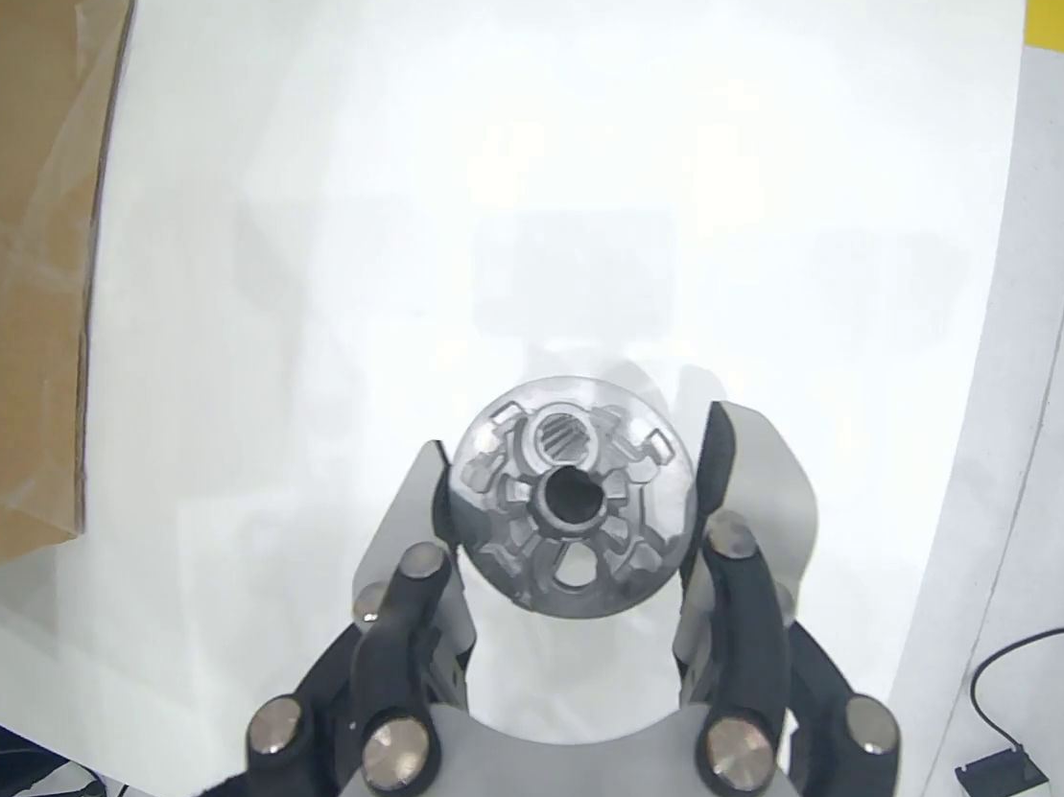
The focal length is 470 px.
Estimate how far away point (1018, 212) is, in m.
0.674
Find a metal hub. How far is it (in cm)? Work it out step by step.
Pixel: (572, 526)
Edge pixels: (449, 497), (694, 497)
Apparent span = 694 - 449 = 245 px
Physical span ~ 5.3 cm
Distance = focal length * physical span / apparent span = 470 * 5.3 / 245 = 10.2 cm
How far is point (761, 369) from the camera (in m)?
0.152
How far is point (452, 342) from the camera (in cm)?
16.4
